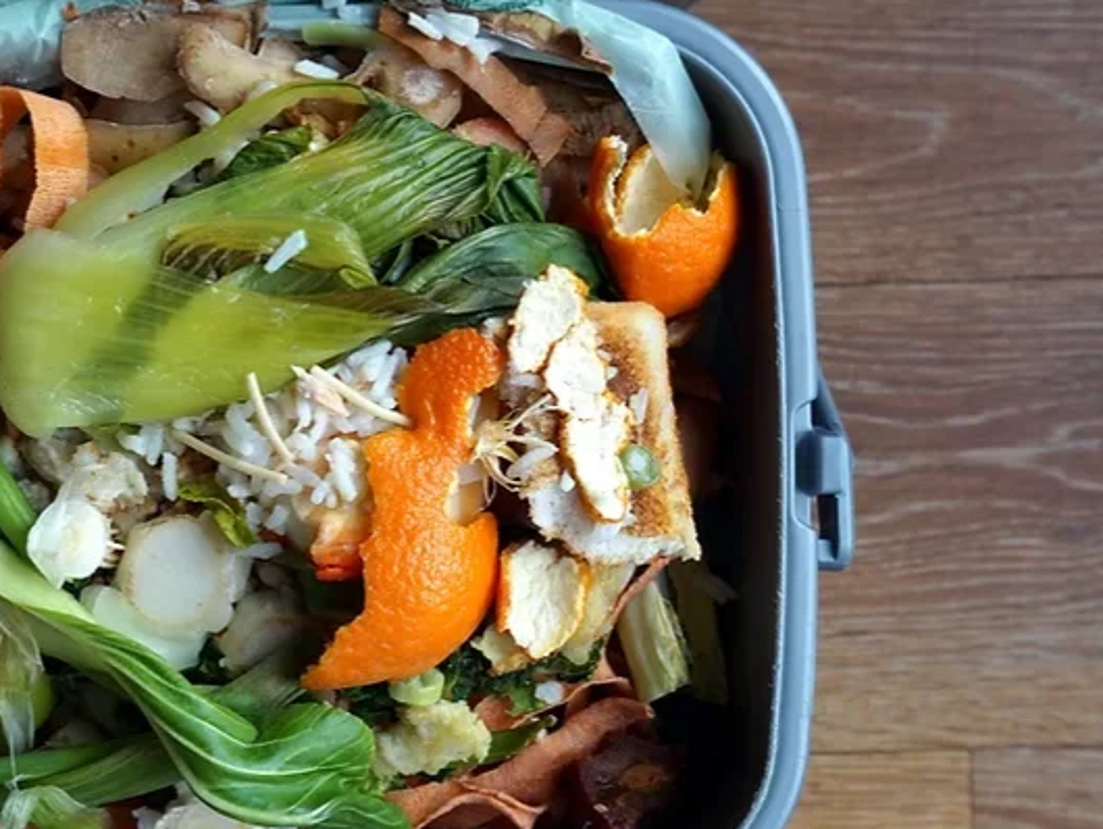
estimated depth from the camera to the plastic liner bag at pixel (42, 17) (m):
0.494
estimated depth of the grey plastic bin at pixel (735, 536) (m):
0.527
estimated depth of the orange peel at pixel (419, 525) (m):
0.461
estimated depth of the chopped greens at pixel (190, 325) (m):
0.466
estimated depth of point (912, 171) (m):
0.592
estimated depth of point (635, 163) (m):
0.489
